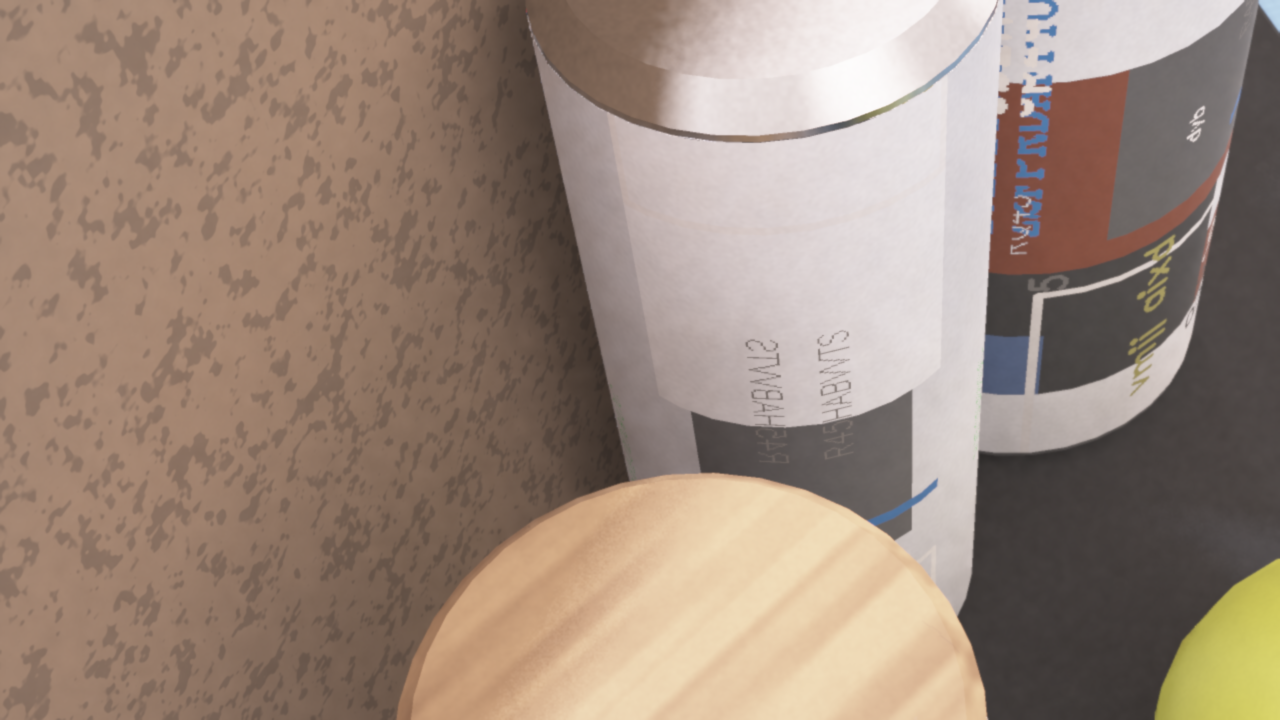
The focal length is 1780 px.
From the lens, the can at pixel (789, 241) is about 19.4 cm away.
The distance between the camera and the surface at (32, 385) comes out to 15.7 cm.
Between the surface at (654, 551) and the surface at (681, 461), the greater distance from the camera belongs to the surface at (681, 461).
